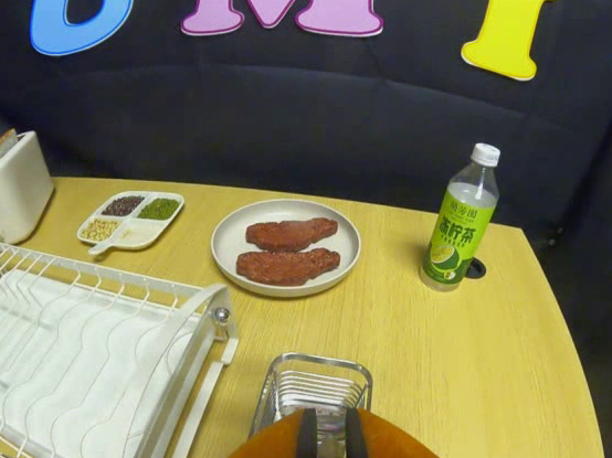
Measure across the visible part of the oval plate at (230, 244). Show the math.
Real size ≈ 19.7 cm
Edge pixels: (211, 248), (359, 248)
Size in the image = 359 − 211 = 148 px
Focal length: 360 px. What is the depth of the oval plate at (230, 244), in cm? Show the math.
Distance = focal length × real size / size in the image = 360 × 19.7 / 148 = 47.9 cm
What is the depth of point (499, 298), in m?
0.45
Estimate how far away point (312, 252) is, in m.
0.46
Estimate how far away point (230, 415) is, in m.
0.29
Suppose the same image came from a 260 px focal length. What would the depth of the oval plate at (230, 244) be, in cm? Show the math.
Distance = focal length × real size / size in the image = 260 × 19.7 / 148 = 34.6 cm
